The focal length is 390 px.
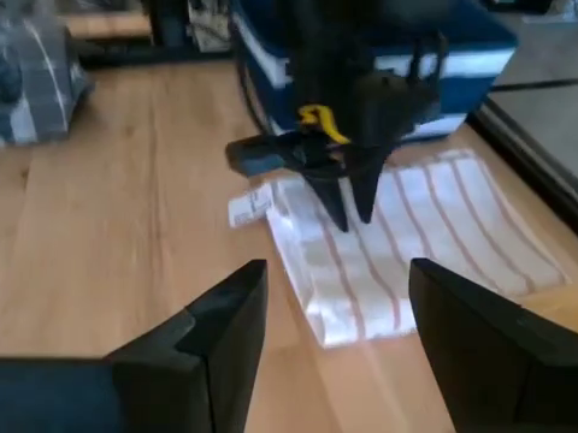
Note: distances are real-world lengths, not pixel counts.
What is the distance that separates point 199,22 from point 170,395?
2.032 feet

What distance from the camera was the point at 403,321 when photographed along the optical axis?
321 mm

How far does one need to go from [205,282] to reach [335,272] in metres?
0.114

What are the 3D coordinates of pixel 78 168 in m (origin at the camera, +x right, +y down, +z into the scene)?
(-0.225, -0.051, 0.427)

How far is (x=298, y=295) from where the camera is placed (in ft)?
1.099

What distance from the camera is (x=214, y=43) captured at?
23.36 inches

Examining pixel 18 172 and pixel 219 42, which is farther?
pixel 219 42

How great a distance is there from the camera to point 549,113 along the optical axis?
197.9 cm

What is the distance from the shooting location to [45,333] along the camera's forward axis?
30.1 cm

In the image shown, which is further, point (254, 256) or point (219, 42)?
point (219, 42)

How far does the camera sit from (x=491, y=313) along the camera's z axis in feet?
0.236

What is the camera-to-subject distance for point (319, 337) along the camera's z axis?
0.310 m

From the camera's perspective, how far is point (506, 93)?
2.102 m

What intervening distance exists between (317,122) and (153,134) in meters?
0.254

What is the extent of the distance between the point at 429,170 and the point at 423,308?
360 millimetres

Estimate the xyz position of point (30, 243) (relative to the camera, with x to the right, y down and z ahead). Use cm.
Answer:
(-23.1, 2.4, 35.8)

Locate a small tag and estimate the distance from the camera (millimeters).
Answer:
(247, 212), 390 millimeters
